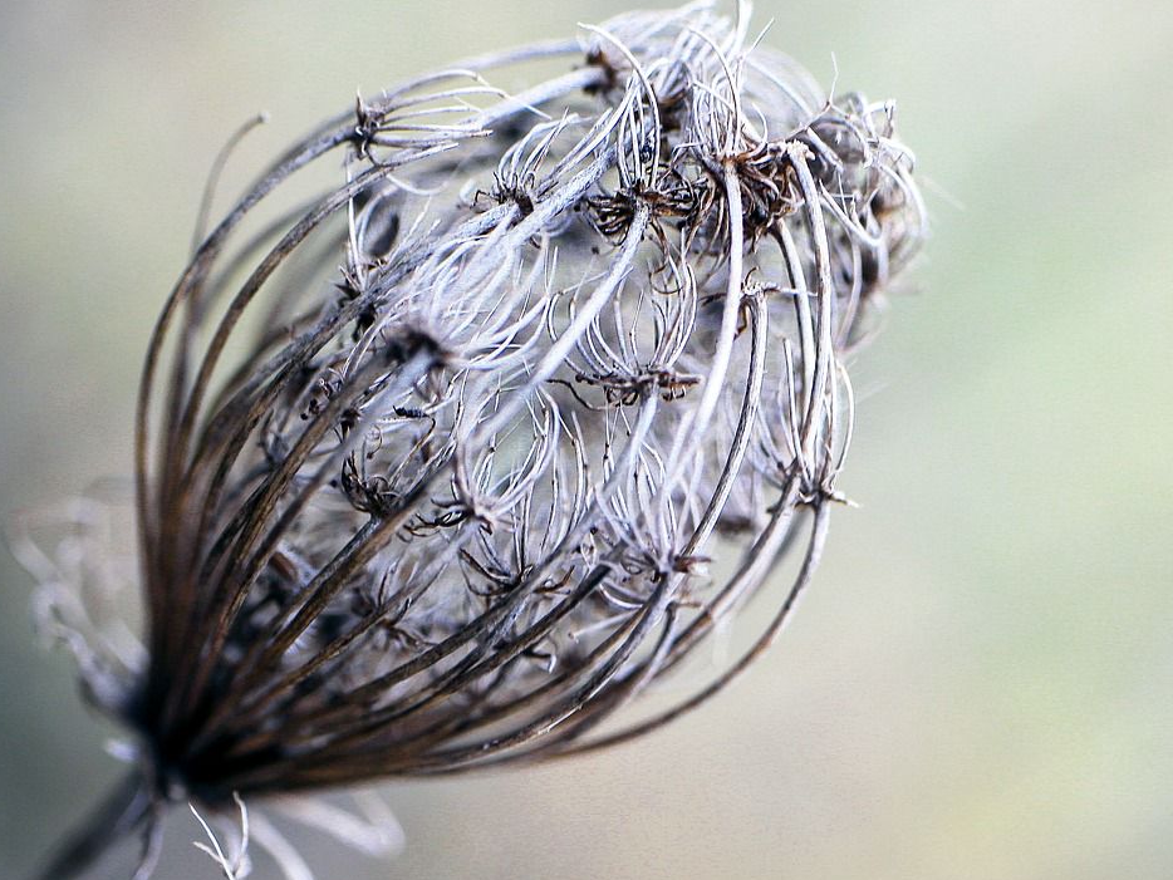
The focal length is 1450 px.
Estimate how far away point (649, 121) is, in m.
0.062
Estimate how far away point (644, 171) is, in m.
0.061
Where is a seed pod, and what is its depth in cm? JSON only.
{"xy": [500, 409], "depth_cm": 6.4}
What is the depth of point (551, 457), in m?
0.065
